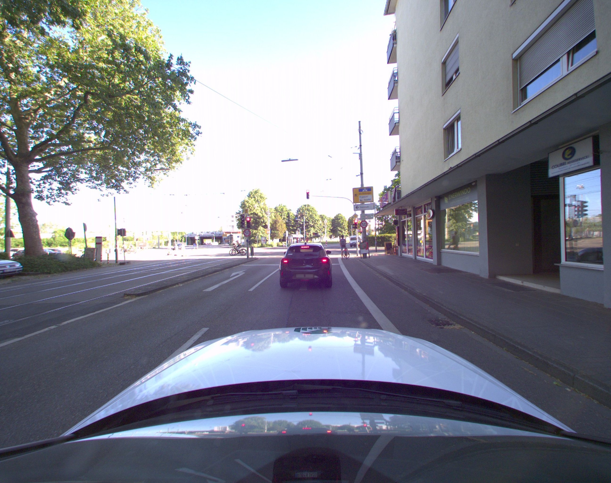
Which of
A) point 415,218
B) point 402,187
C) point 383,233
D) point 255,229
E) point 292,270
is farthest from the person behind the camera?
point 255,229

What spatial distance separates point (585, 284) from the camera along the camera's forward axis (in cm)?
445

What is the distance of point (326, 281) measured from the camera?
7237mm

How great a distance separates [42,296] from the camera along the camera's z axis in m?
6.79

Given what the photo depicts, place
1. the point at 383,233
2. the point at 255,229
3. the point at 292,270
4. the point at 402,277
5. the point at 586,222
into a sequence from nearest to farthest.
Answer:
1. the point at 586,222
2. the point at 292,270
3. the point at 402,277
4. the point at 383,233
5. the point at 255,229

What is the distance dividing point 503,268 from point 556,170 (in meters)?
3.26

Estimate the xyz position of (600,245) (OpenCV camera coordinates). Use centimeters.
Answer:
(516, 10, 406)

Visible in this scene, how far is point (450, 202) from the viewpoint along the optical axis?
9.46 m

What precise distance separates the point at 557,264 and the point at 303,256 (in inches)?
235

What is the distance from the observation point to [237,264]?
45.7ft

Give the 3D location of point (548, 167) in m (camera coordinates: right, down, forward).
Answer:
(5.18, -1.55, 4.96)

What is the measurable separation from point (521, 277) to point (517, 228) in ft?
5.02

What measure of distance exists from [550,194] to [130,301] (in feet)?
40.7

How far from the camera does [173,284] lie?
7.79m

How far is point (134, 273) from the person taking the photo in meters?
11.7

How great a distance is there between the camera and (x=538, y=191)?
23.2ft

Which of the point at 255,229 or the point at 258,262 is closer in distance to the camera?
the point at 258,262

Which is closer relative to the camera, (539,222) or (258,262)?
(539,222)

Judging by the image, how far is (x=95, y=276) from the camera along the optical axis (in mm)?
11188

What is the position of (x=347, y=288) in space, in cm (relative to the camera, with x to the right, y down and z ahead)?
(117, 149, 714)

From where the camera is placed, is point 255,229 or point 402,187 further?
point 255,229

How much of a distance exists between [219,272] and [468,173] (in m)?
10.8

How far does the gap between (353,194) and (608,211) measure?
14.1 metres
